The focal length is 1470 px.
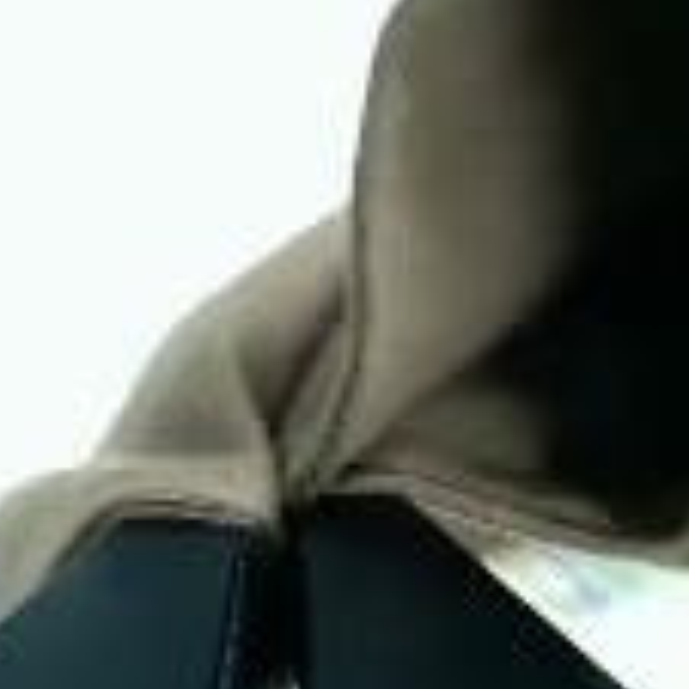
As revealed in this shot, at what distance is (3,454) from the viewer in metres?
0.731

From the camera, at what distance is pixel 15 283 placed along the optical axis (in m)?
0.777

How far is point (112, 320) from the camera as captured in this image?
2.541 ft

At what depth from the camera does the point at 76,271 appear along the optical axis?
2.576 ft

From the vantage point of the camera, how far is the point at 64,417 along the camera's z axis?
2.448ft

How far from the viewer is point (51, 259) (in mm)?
787

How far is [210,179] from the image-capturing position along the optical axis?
0.821 metres
